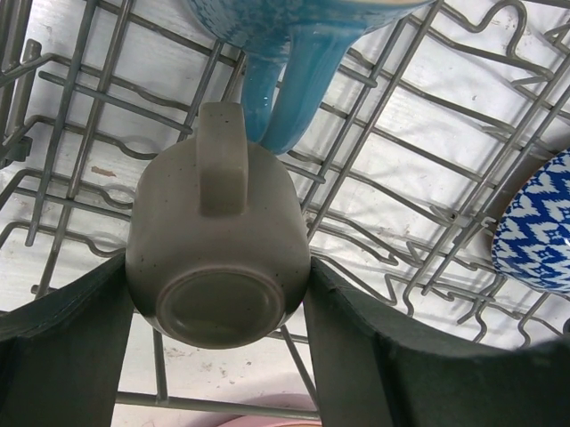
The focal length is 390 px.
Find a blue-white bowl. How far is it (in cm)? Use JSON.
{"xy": [553, 235], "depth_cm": 24.0}
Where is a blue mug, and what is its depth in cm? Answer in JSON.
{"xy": [299, 33], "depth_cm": 9.6}
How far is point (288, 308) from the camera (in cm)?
12.3
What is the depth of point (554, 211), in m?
0.239
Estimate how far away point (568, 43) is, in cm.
22.7
